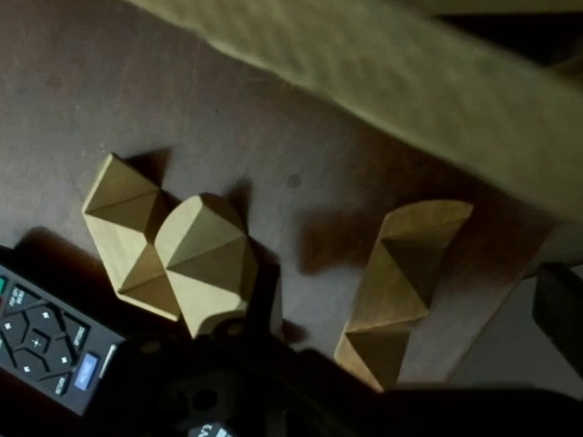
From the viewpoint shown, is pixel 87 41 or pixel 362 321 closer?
pixel 362 321

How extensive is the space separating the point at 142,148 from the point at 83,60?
0.127 feet

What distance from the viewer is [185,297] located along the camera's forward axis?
168 mm

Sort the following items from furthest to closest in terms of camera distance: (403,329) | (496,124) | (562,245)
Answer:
(562,245), (403,329), (496,124)

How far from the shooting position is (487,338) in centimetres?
54.4

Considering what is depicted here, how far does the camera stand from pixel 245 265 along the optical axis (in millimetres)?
174

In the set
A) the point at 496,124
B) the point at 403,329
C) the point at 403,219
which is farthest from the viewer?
the point at 403,329

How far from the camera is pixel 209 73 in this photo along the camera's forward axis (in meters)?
0.172

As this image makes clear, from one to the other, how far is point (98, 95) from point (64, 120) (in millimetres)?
19

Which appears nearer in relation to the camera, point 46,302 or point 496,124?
point 496,124

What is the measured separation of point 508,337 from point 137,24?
50.9cm

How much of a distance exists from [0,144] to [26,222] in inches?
1.31

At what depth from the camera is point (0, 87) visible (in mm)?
195

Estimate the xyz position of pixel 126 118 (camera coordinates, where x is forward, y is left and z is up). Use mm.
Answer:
(185, 62, 38)

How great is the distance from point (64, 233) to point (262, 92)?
0.104m

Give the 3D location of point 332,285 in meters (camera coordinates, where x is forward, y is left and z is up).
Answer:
(0.179, -0.016, -0.025)

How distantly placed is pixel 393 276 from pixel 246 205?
0.063 meters

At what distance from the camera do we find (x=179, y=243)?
163 mm

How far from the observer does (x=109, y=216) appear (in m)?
0.174

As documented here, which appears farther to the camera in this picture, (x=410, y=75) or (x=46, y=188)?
(x=46, y=188)

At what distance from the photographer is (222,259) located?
172mm

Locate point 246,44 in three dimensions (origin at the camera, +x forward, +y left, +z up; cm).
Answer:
(4.9, 0.5, 1.8)

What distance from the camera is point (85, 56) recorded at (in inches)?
7.20
